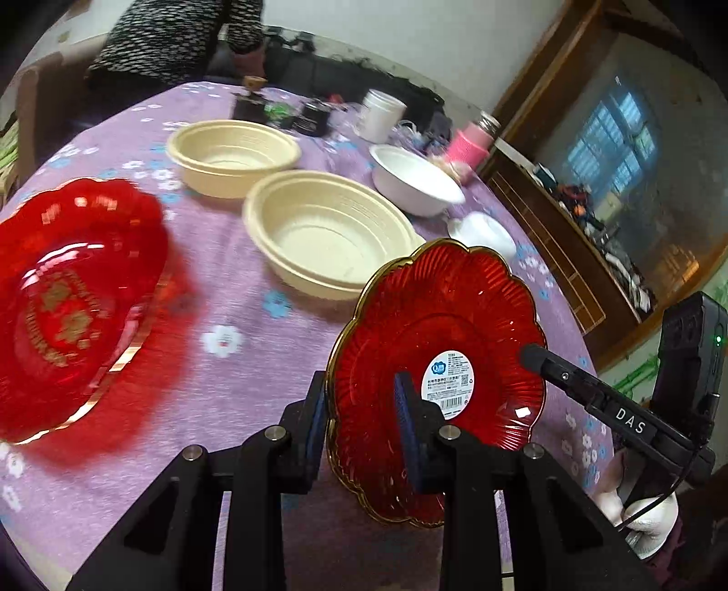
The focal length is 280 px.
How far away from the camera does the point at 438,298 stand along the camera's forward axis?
0.530ft

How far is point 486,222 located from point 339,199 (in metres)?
0.232

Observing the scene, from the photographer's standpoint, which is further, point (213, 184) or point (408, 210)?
point (408, 210)

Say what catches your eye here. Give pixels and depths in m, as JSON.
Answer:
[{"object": "red scalloped plate", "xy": [437, 328], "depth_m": 0.165}, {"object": "white cup", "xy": [380, 116], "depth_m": 0.472}]

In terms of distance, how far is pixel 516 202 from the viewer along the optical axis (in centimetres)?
113.1

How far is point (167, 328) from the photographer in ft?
0.481

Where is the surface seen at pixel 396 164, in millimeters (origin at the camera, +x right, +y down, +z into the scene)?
(53, -223, 396)

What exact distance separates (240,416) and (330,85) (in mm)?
1566

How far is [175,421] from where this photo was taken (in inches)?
4.66

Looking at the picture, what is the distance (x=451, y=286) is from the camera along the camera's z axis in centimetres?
16.4

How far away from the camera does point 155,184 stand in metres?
0.213

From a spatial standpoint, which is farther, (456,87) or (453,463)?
(456,87)

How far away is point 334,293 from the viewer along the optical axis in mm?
190

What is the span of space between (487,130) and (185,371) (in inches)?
26.23

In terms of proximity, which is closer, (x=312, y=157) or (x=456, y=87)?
(x=312, y=157)

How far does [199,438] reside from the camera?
120 mm

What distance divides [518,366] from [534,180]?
1253mm

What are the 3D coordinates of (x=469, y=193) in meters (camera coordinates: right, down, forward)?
(0.235, -0.248, 0.550)
